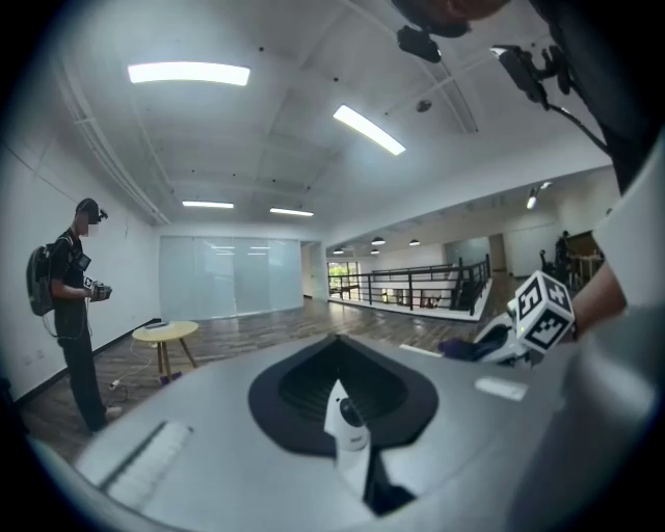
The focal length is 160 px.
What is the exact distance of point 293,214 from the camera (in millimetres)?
5054

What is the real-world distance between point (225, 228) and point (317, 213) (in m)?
3.00

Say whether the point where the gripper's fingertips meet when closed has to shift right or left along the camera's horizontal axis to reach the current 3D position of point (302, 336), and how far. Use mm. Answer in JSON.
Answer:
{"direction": "left", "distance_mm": 524}

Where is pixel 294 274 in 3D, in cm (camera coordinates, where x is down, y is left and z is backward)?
(48.2, 122.0, -483.2)

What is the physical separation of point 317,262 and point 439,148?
4798 millimetres

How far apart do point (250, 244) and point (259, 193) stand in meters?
1.45

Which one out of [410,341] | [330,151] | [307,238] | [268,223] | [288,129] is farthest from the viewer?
[307,238]

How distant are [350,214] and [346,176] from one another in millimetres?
1147

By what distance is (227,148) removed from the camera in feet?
7.45

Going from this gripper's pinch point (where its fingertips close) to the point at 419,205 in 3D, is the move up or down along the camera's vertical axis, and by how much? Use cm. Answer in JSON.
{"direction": "up", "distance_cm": 115.4}

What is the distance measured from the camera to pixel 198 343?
6.245 ft

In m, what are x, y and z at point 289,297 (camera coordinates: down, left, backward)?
(1.167, 1.344, -4.626)

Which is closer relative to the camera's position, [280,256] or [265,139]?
[265,139]

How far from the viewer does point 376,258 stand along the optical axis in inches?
236.66

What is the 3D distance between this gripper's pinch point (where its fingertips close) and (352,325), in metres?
3.00

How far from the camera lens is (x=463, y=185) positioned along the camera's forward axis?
2086mm

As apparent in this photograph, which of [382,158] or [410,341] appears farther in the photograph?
[382,158]

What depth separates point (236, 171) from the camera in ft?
9.88

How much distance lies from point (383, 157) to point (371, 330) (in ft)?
11.33

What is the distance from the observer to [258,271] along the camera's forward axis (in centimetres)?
421.4

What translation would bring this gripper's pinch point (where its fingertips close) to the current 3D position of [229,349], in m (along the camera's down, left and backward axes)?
(1.261, 1.524, -1.751)

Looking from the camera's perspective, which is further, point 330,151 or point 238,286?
point 238,286

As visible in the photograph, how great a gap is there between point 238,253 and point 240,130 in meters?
3.02

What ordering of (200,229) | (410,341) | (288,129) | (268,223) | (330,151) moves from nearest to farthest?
1. (410,341)
2. (288,129)
3. (330,151)
4. (200,229)
5. (268,223)

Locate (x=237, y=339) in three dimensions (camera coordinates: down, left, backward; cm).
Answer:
(135.3, 162.4, -225.8)

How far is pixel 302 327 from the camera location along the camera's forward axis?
2.87 meters

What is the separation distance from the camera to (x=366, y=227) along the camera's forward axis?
4.11 meters
